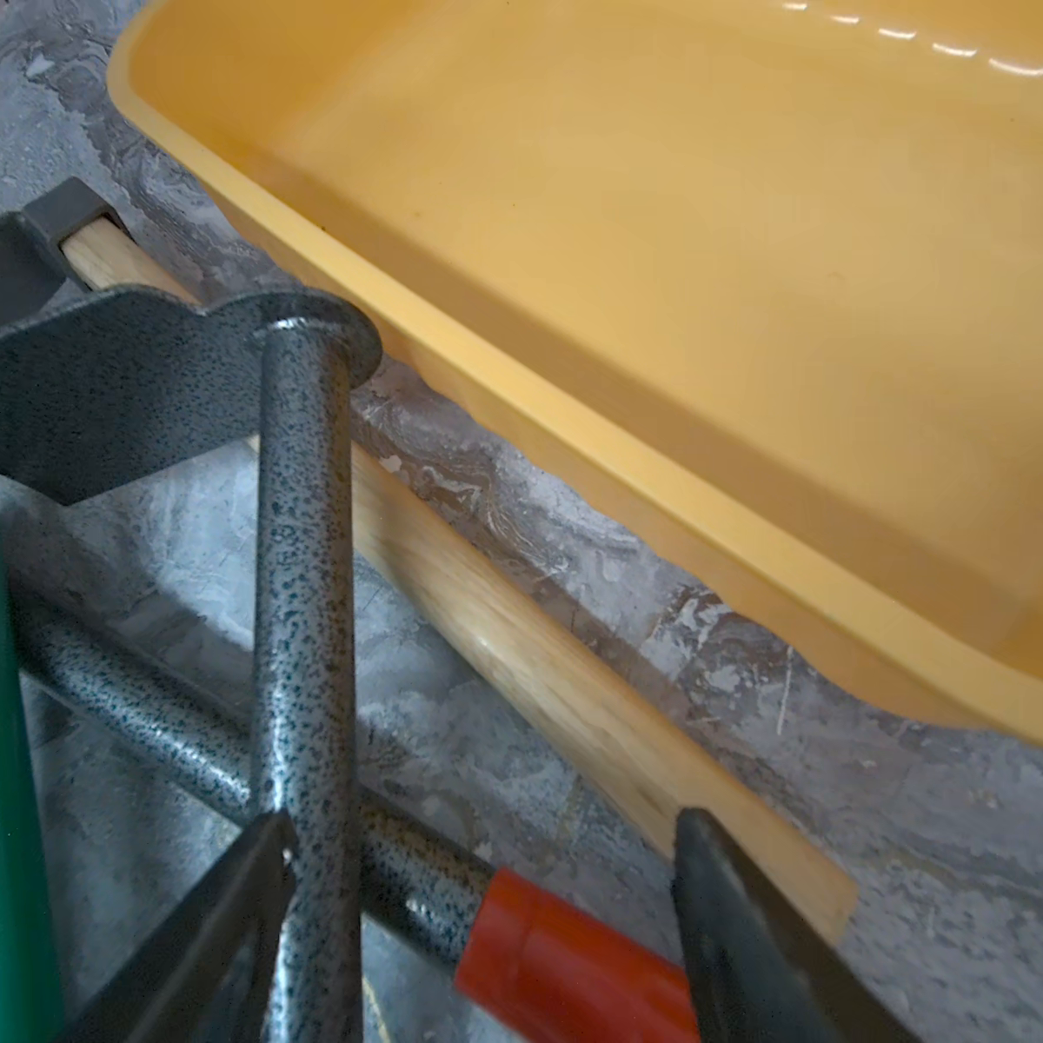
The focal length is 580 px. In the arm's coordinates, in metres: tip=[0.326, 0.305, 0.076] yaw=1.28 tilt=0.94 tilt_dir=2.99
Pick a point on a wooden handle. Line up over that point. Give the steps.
Wooden handle: at (601, 726)
Where the gripper would land: (532, 840)
Gap right in the image ≈ 0.019 m
Gap up in the image ≈ 0.022 m
Image right, in the arm's axes = (cos(yaw), sin(yaw)) = (cos(1.28), sin(1.28)) = (0.287, 0.958)
Image up, in the arm's axes = (-sin(yaw), cos(yaw)) = (-0.958, 0.287)
Move = gap right × image right + gap up × image up = 0.019 × (0.287, 0.958) + 0.022 × (-0.958, 0.287) = (-0.016, 0.025) m
Goal = tip + move = (0.326, 0.305) + (-0.016, 0.025) = (0.310, 0.330) m
Length of the move = √((-0.016)² + 0.025²) = 0.030 m
Lined up to begin with (within 0.02 m)? 0.030 ≥ 0.02, so no
